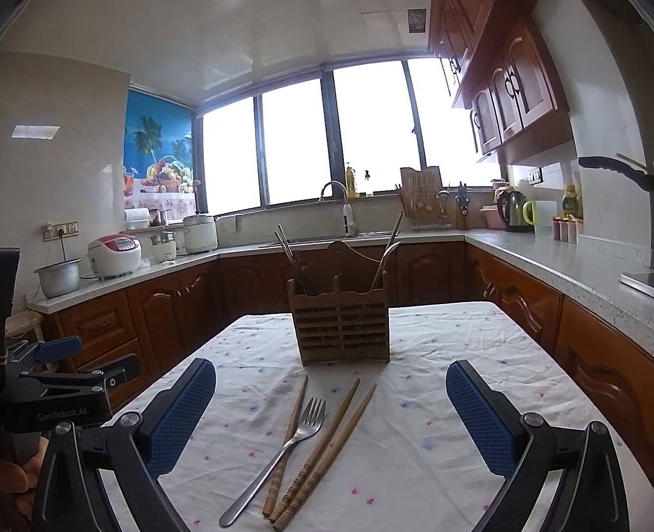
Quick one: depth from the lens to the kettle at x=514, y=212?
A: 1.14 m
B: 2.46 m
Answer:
A
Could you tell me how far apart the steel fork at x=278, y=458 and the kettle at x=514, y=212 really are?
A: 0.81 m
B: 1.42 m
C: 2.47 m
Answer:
B
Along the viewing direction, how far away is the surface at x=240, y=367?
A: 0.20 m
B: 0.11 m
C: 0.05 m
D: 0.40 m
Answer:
D
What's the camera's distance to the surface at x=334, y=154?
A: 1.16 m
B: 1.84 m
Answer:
B
